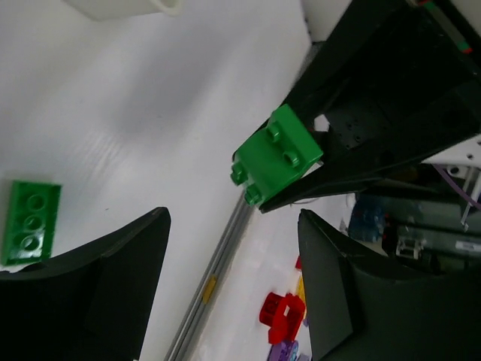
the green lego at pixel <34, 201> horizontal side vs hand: left
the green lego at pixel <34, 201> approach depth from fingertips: 48 millimeters
